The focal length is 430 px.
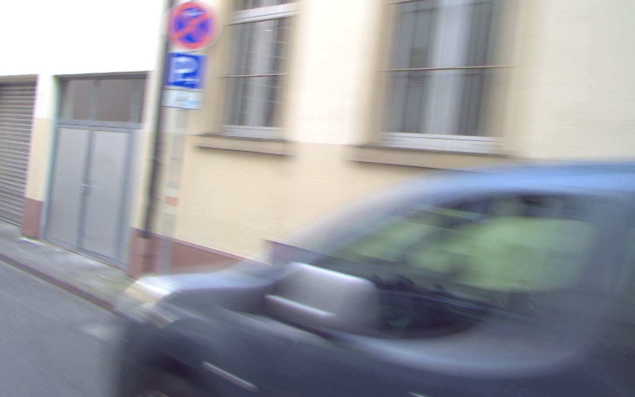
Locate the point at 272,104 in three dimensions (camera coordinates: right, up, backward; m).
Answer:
(-0.52, 1.06, -5.07)

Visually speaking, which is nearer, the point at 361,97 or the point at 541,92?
the point at 541,92

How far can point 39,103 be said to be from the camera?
26.2ft

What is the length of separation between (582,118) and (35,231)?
851 cm

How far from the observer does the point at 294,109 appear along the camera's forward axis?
4.64 meters

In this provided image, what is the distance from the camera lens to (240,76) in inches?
207

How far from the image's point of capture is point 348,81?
4.27 meters

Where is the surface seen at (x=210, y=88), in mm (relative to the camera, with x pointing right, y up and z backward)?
(-1323, 1320, -5412)

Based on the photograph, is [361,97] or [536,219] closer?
[536,219]

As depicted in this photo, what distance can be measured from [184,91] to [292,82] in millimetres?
1453

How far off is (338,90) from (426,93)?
893mm

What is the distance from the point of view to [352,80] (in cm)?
424

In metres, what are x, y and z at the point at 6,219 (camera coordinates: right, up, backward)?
(-6.55, -0.43, -9.46)

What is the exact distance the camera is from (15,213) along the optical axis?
9.28m

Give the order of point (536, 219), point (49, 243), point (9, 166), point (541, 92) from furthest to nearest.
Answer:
point (9, 166) → point (49, 243) → point (541, 92) → point (536, 219)

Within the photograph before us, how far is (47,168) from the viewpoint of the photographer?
7931 millimetres

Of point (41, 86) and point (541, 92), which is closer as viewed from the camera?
point (541, 92)

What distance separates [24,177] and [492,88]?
30.5ft

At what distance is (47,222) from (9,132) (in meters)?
3.16

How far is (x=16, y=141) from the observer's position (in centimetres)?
946

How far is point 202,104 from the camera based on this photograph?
5.51 metres

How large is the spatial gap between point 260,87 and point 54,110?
483 cm

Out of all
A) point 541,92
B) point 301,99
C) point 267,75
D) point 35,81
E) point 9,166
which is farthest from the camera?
point 9,166
